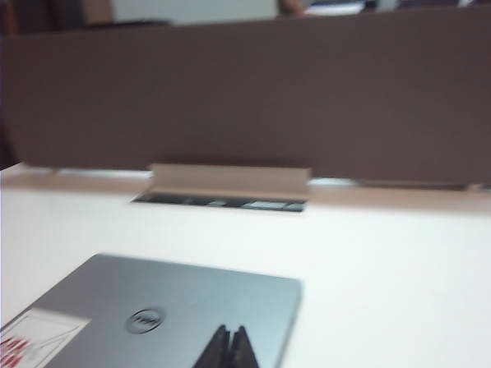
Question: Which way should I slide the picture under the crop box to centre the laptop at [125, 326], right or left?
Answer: right

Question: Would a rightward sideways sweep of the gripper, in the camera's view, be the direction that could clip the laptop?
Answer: no

